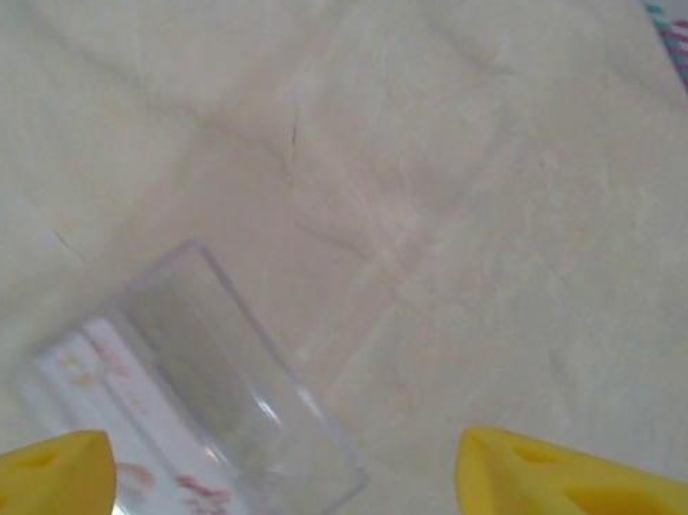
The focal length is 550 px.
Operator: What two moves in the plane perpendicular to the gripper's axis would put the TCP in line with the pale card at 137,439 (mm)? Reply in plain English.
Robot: To center the pale card at 137,439 on the tool axis, the gripper moves 54 mm left and 81 mm down.
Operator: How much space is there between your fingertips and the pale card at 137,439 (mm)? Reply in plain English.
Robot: From the end effector fingertips to the pale card at 137,439 it is 129 mm.
